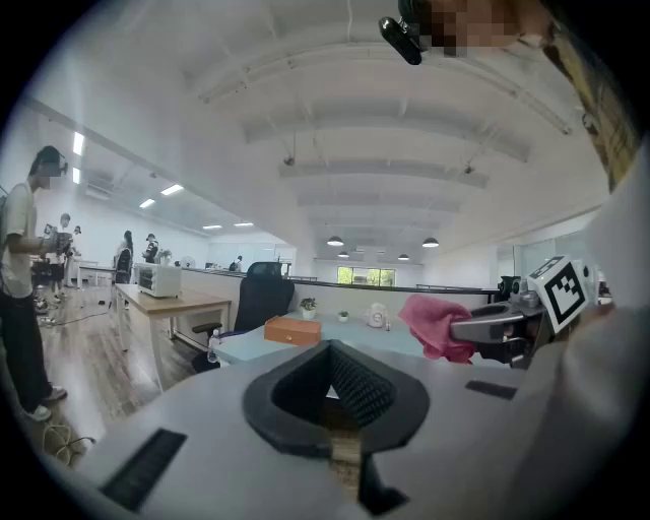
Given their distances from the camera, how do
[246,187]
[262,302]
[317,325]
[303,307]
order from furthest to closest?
[246,187]
[262,302]
[303,307]
[317,325]

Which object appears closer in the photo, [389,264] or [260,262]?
[260,262]

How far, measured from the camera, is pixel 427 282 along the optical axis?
5182mm

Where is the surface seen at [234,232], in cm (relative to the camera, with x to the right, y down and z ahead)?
(-345.6, -112.6, 519.6)

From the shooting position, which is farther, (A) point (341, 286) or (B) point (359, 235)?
(B) point (359, 235)

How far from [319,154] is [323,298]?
313.6cm

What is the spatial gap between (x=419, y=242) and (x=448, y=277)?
1.774 meters

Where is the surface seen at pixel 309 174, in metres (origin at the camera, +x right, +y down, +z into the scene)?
(-0.420, -2.174, 3.470)

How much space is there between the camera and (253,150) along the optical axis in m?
2.628

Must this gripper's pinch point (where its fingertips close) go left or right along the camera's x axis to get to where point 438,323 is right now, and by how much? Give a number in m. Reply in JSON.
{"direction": "right", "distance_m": 0.149}

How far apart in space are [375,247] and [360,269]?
3.686 feet

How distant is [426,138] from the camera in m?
2.091

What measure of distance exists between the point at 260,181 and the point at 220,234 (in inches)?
131.50

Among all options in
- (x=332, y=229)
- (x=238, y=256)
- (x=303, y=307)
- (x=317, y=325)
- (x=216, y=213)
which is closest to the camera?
(x=317, y=325)

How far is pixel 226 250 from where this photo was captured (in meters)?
5.143

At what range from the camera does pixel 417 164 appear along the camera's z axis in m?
2.800

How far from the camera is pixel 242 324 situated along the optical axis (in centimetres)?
112.1

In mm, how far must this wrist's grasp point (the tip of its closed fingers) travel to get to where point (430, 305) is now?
168

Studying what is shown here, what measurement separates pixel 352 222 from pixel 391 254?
2.097m

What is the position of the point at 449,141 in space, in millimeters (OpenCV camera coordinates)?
(2306, -2261, 1955)

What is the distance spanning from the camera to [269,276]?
47.32 inches

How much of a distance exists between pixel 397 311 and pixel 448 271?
4.707m

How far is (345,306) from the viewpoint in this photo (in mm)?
1165

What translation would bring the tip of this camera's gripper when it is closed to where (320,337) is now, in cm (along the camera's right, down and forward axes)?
(-3.7, 32.0, 59.9)

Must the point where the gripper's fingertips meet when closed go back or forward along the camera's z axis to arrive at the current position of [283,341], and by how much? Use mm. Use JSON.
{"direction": "forward", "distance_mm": 504}

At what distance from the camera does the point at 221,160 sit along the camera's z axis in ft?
6.736

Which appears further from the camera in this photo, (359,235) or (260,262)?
(359,235)
